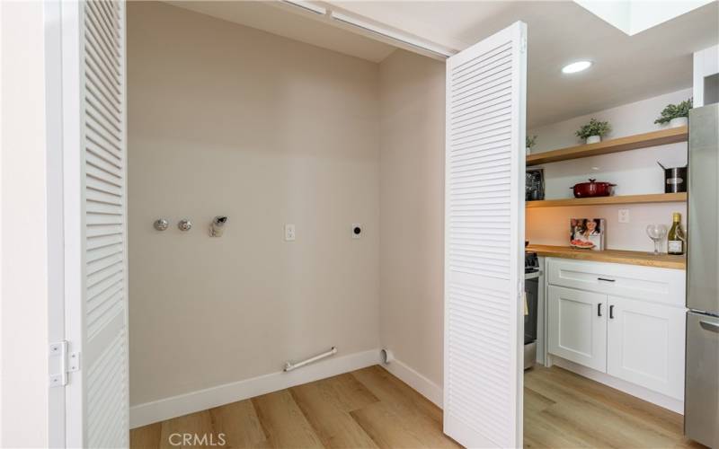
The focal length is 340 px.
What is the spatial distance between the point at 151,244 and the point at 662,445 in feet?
10.1

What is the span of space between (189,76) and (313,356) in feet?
6.86

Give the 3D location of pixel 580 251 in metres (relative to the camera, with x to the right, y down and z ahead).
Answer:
(1.74, 0.22, 2.68)

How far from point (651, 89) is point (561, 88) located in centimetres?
67

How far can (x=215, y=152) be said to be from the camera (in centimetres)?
221

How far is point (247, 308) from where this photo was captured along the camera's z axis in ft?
7.65

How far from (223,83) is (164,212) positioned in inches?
36.0

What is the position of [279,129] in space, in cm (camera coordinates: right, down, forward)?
(-57, -68, 243)

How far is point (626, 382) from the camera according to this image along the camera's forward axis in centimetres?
237

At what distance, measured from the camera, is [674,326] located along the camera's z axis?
2096 mm

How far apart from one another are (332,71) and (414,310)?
192 centimetres

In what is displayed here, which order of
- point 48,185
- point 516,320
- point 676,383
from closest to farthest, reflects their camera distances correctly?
point 48,185, point 516,320, point 676,383

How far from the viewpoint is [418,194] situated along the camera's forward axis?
2.44 meters

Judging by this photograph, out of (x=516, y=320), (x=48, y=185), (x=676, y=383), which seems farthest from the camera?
(x=676, y=383)

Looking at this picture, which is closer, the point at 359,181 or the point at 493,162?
the point at 493,162

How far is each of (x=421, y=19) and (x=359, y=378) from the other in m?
2.41

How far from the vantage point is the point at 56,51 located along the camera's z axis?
765 mm

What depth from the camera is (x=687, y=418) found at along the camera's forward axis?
1853 millimetres

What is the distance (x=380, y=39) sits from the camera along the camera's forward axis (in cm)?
179

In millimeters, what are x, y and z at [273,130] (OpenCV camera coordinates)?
(-607, -664, 2408)

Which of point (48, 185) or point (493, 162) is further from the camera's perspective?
point (493, 162)

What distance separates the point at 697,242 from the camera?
5.89ft
